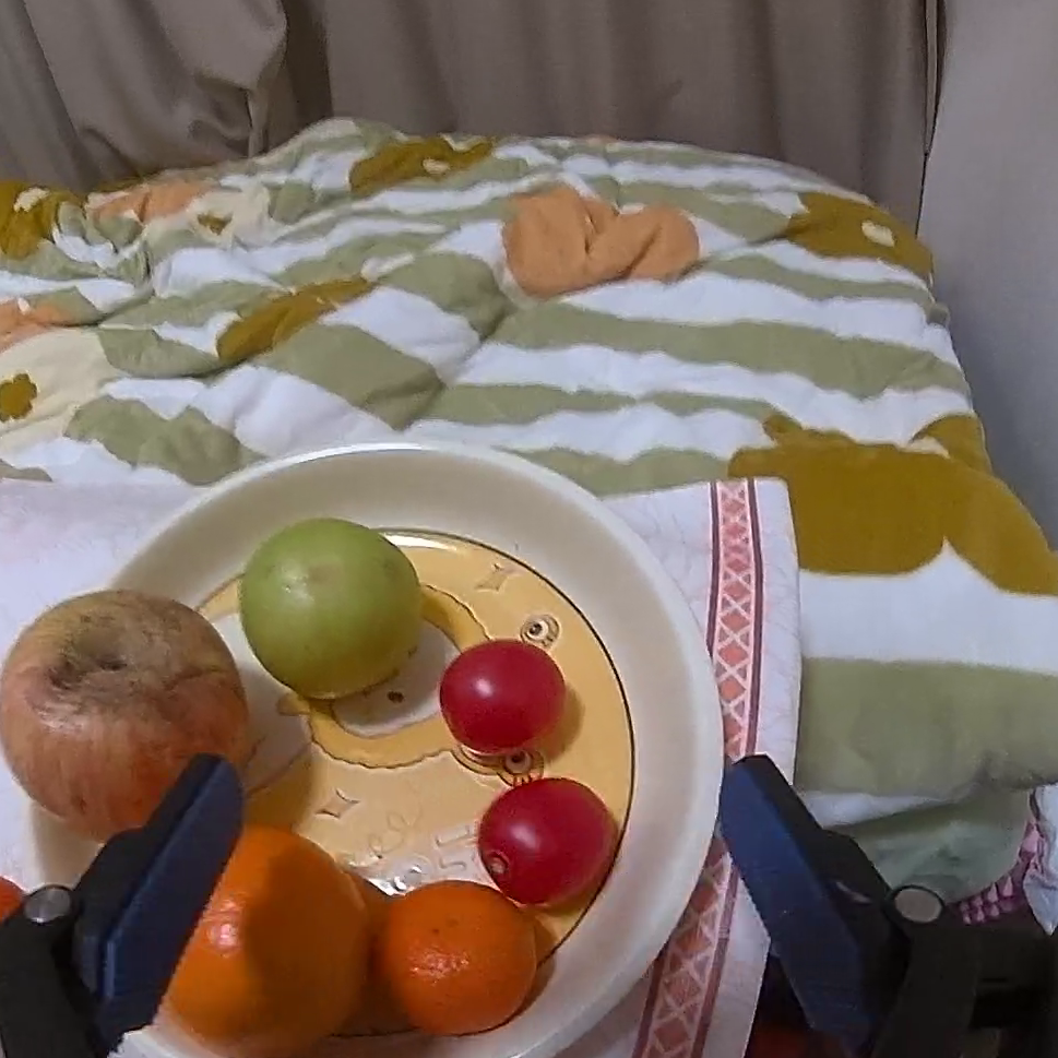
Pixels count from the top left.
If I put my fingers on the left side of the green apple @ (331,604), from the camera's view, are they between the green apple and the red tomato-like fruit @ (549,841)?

no

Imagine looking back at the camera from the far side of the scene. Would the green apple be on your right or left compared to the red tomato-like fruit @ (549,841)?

right

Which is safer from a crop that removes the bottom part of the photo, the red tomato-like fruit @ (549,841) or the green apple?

the green apple

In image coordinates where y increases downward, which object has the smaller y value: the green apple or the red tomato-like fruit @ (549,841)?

the green apple

